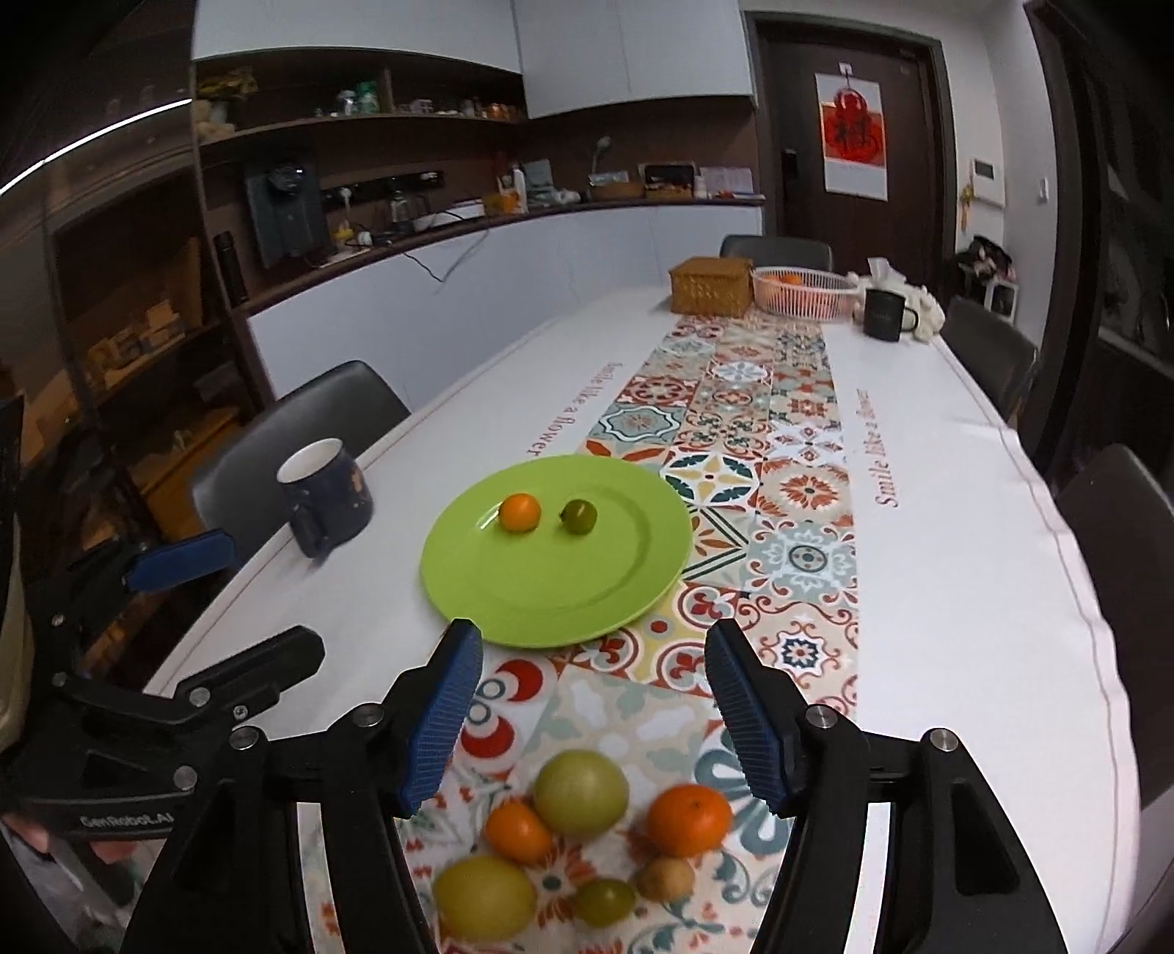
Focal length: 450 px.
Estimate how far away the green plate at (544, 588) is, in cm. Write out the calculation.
Real size ≈ 21.3 cm
Opposite edges: (427, 591), (686, 510)
Size in pixels = sqrt((686 - 427)^2 + (591 - 510)^2) = 271 px
Depth = focal length * real size / size in pixels = 450 * 21.3 / 271 = 35.4 cm
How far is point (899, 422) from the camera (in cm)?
47.7
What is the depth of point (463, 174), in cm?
164.6
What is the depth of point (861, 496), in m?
0.378
